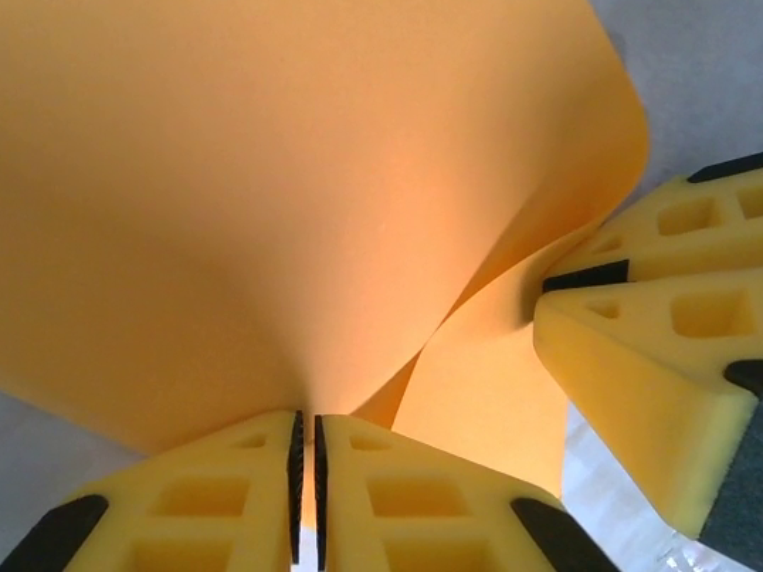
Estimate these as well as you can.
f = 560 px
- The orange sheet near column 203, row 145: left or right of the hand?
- Hmm, left.
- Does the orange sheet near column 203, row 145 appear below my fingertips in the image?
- No.
